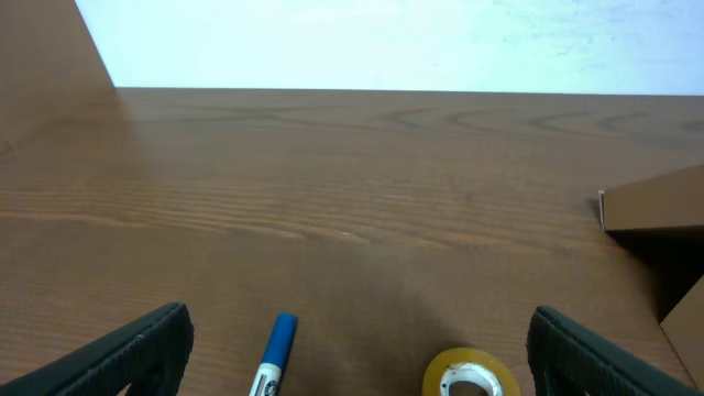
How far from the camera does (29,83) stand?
51.4 centimetres

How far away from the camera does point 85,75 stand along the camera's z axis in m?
0.60

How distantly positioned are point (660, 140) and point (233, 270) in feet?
1.70

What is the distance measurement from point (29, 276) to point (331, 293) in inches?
10.62

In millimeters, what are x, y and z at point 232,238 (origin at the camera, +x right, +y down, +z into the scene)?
(-116, 37, 339)

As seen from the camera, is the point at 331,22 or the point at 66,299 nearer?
the point at 66,299

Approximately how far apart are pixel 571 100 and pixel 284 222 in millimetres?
462

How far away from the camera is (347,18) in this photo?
52.1 centimetres

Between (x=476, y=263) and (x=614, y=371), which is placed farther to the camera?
(x=476, y=263)

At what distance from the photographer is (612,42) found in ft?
1.60

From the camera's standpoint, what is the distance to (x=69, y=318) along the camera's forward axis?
27.5 cm

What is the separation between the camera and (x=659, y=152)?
416 mm

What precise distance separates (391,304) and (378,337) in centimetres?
2.9

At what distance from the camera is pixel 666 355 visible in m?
0.23

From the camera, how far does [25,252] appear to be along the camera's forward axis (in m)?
0.34

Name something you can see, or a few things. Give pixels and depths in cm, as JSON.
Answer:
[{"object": "blue marker", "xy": [274, 353], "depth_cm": 23.4}]

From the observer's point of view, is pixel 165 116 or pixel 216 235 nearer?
pixel 216 235

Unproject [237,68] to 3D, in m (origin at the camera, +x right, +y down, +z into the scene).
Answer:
(-0.199, -0.219, 0.600)
